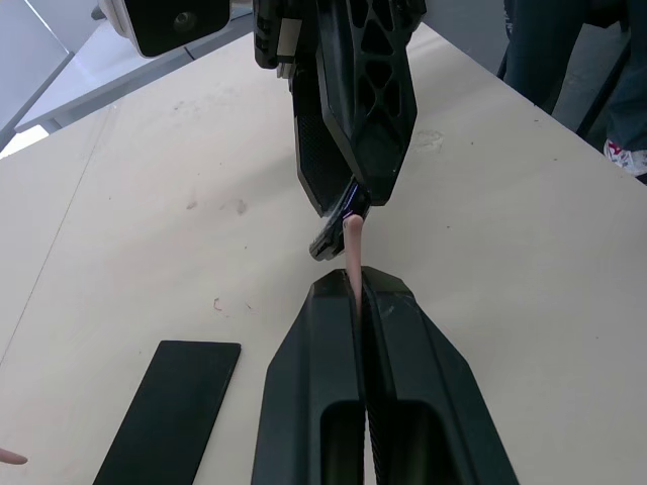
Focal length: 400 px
How far does the pale pink strap located at [354, 239] lie from the point of view of this shot? Answer: 8.7 centimeters.
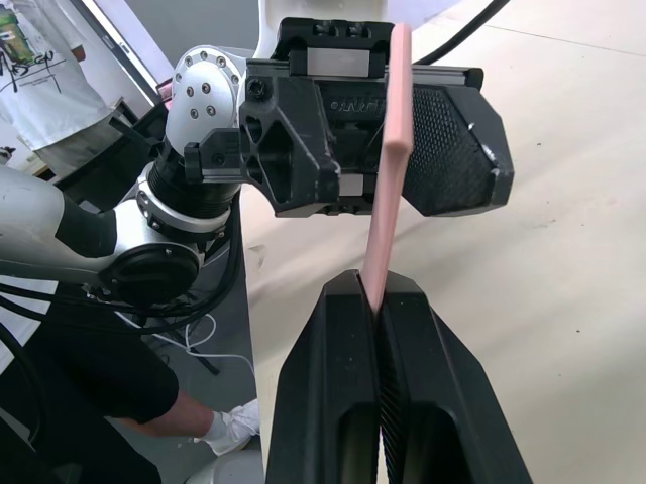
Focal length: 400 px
How far does the pink strap located at [388, 191] lie from the point of view of this shot? Answer: 6.6 centimeters.
